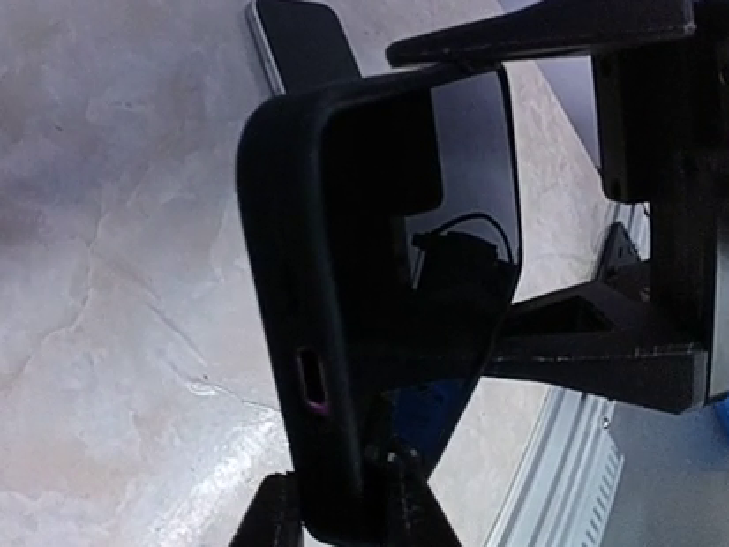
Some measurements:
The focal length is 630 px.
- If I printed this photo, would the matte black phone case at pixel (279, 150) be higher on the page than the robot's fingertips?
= yes
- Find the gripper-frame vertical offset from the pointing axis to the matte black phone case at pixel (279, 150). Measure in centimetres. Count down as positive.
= -5.8
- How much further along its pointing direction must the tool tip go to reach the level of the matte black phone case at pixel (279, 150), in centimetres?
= 0.8
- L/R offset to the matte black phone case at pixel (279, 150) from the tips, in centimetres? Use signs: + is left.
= 0.8
